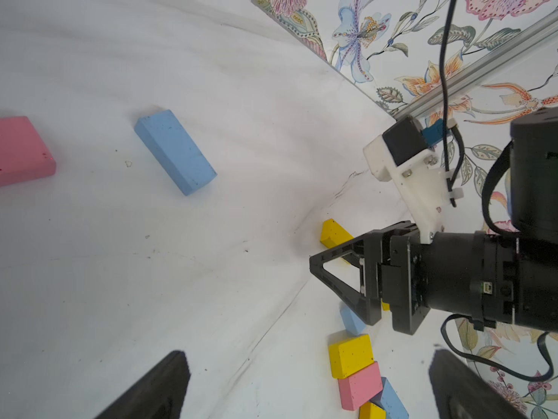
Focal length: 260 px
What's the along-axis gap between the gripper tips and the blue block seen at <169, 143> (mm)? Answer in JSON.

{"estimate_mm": 139}

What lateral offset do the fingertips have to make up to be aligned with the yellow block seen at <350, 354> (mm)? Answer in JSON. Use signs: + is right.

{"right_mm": 42}

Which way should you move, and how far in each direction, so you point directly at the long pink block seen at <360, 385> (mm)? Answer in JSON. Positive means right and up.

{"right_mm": 53, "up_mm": -179}

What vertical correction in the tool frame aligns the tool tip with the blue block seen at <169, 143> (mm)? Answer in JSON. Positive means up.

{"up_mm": 50}

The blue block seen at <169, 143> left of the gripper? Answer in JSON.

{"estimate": true}

